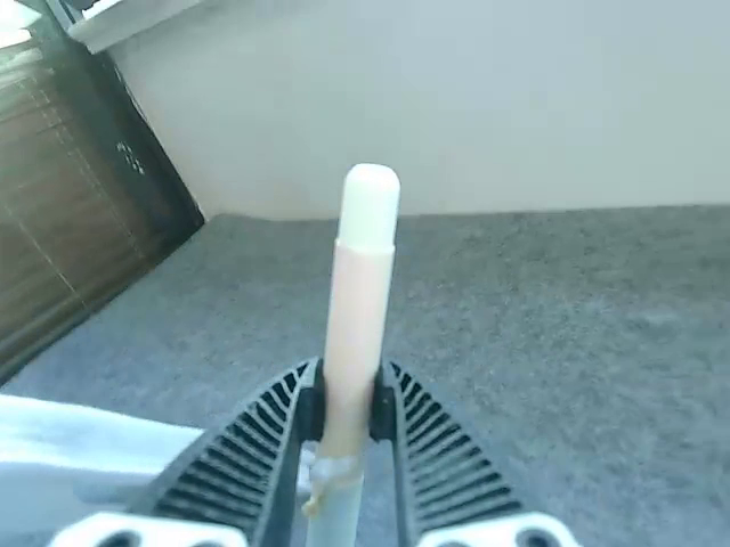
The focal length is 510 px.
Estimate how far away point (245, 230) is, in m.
0.654
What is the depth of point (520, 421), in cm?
27.5
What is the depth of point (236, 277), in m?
0.553
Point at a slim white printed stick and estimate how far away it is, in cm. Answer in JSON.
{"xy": [368, 215], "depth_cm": 10.9}
